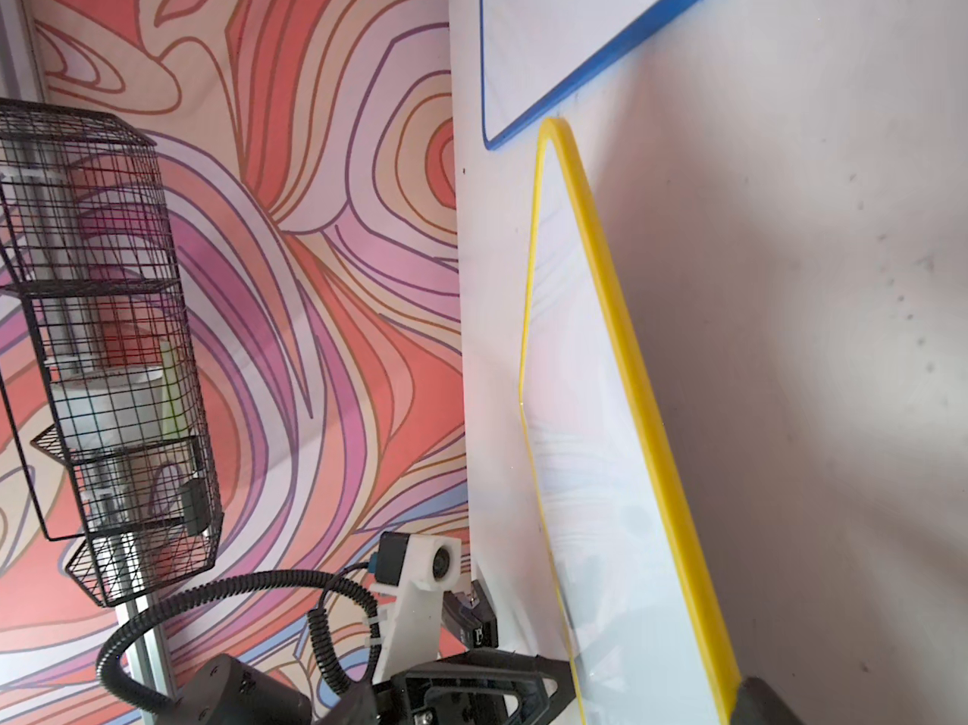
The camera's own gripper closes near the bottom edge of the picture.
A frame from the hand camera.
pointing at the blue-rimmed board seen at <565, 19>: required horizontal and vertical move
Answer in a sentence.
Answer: Move the gripper 0.0 centimeters to the right and 13.8 centimeters up.
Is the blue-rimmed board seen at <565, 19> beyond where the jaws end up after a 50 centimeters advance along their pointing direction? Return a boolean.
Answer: False
